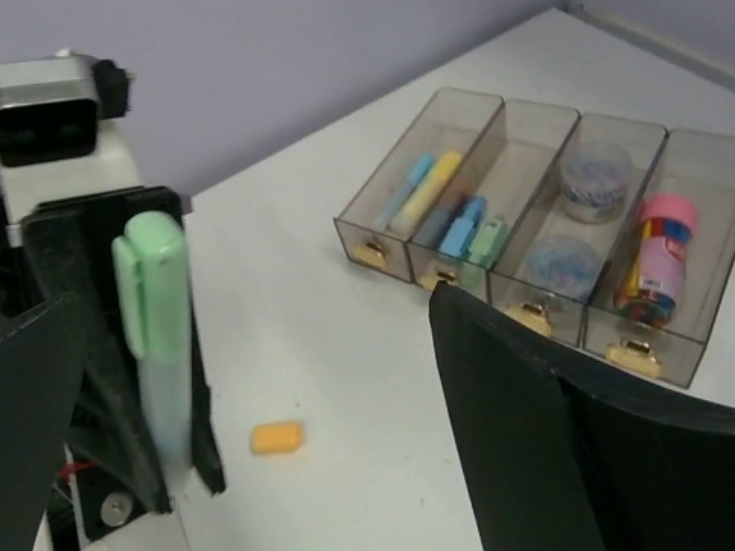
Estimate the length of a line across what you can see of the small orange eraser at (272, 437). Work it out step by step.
True size ~ 4.4 cm
Edges: (251, 437), (303, 437)
Apparent size = 303 - 251 = 52 px
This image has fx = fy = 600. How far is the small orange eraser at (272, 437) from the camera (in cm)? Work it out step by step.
Depth = focal length * true size / apparent size = 600 * 4.4 / 52 = 50.8 cm
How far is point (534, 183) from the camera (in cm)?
62.7
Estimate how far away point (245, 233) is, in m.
0.708
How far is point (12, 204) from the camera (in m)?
0.249
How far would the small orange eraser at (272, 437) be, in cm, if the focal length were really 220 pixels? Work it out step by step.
Depth = focal length * true size / apparent size = 220 * 4.4 / 52 = 18.6 cm
